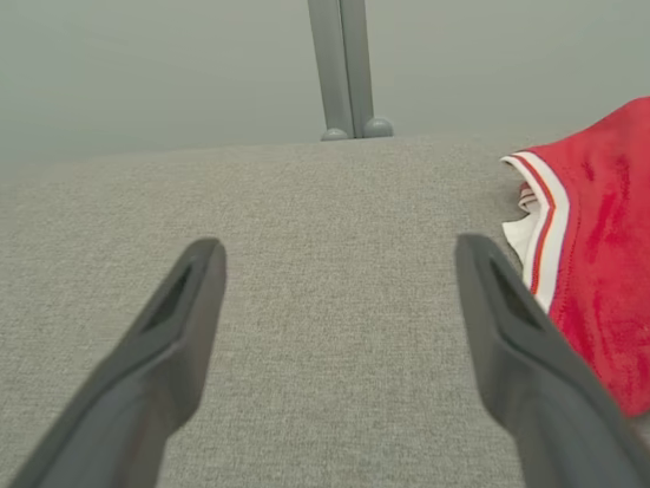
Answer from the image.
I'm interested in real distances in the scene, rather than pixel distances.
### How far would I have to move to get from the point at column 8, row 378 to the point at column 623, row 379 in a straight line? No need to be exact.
11 inches

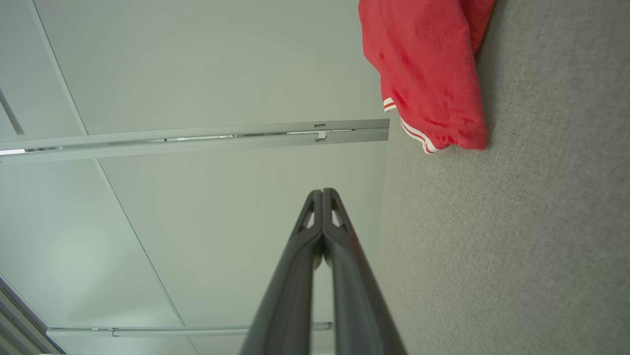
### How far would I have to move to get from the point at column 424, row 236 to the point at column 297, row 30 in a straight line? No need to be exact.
20 inches

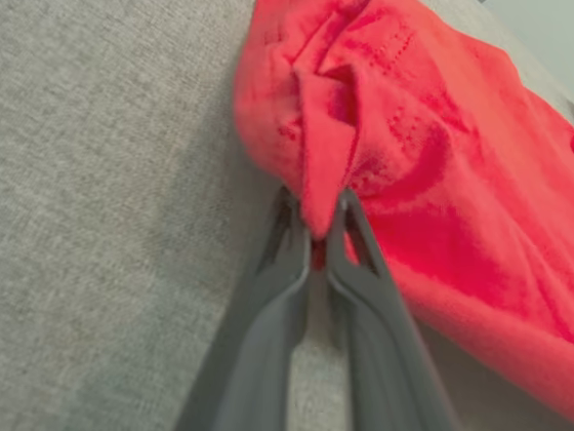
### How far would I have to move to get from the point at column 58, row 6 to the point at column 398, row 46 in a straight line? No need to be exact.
5 inches

